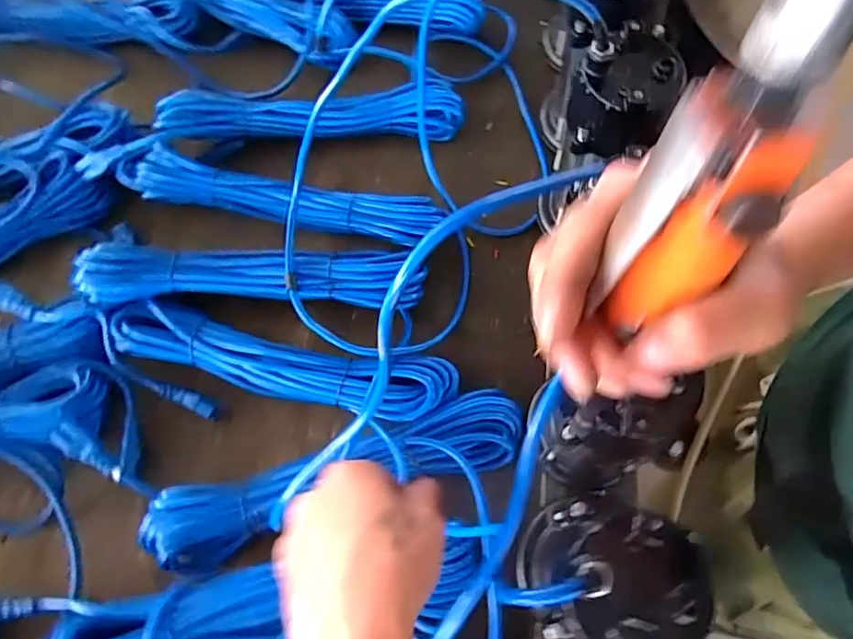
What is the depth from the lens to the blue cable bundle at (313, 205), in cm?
63.6
